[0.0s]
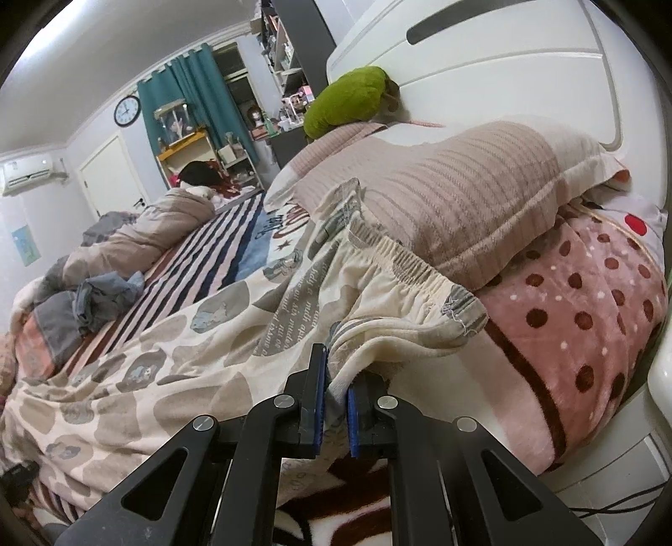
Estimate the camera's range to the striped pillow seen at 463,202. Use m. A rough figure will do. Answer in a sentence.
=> The striped pillow seen at 463,202 sits 0.18 m from the camera.
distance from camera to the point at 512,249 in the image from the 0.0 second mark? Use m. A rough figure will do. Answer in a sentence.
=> The point at 512,249 in the image from the 0.0 second mark has a depth from the camera of 0.18 m.
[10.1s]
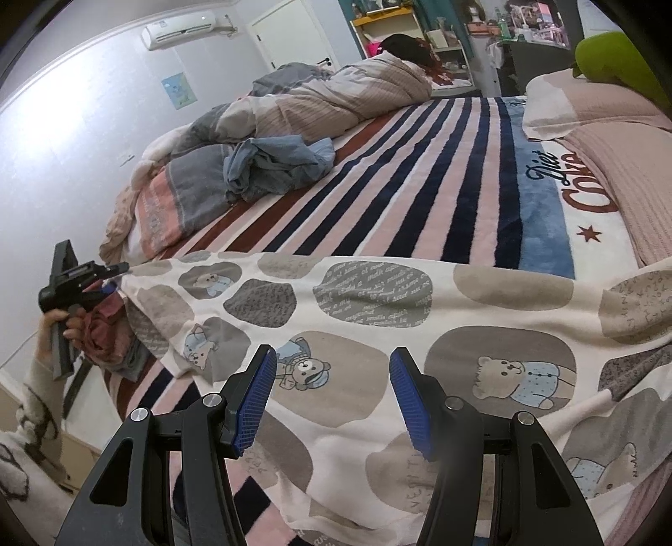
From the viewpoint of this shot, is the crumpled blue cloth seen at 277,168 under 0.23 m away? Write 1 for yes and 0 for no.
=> 0
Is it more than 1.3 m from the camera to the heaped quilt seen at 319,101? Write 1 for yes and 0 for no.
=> 0
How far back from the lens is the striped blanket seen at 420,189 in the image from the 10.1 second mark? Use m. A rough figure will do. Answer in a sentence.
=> The z-distance from the camera to the striped blanket seen at 420,189 in the image from the 10.1 second mark is 0.38 m.
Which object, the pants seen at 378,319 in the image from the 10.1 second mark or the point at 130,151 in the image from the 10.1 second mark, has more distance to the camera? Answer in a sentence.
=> Of the pants seen at 378,319 in the image from the 10.1 second mark and the point at 130,151 in the image from the 10.1 second mark, the one farther from the camera is the point at 130,151 in the image from the 10.1 second mark.
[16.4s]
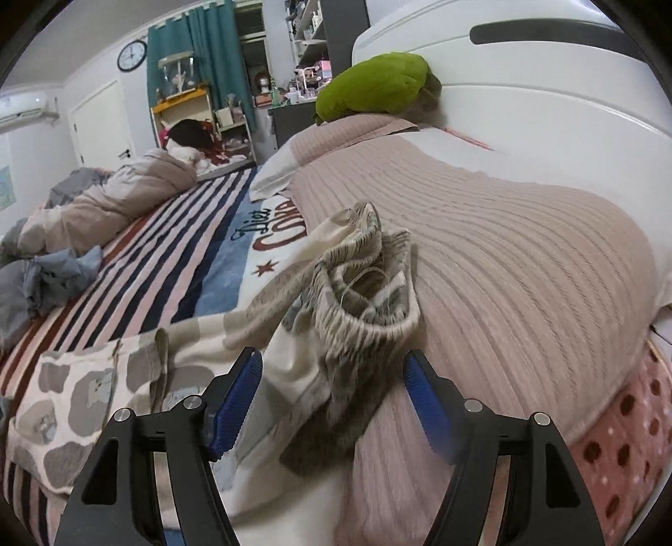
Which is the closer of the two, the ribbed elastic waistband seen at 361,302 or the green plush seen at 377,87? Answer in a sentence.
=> Checking the ribbed elastic waistband seen at 361,302 against the green plush seen at 377,87, the one with less depth is the ribbed elastic waistband.
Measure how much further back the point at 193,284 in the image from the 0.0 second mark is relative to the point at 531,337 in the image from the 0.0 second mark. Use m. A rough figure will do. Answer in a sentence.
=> The additional distance from the camera to the point at 193,284 in the image from the 0.0 second mark, beyond the point at 531,337 in the image from the 0.0 second mark, is 0.38 m.
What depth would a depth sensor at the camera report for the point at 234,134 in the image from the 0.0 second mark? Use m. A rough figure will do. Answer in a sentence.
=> The point at 234,134 in the image from the 0.0 second mark is at a depth of 2.36 m.
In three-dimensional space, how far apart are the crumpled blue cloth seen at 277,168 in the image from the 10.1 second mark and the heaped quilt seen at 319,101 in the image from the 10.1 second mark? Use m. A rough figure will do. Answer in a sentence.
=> The real-world distance between the crumpled blue cloth seen at 277,168 in the image from the 10.1 second mark and the heaped quilt seen at 319,101 in the image from the 10.1 second mark is approximately 0.36 m.
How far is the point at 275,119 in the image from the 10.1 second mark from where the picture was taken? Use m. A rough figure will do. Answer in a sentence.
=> Along the camera's viewing axis, the point at 275,119 in the image from the 10.1 second mark is 0.62 m out.
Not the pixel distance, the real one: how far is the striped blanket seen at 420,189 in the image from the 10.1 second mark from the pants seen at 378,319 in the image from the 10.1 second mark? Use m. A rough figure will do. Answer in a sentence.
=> Between the striped blanket seen at 420,189 in the image from the 10.1 second mark and the pants seen at 378,319 in the image from the 10.1 second mark, the distance is 0.26 m.
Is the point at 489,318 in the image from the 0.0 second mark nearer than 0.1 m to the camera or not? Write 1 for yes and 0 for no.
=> 0
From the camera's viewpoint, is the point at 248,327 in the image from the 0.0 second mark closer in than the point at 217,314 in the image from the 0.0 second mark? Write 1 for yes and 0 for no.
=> 1
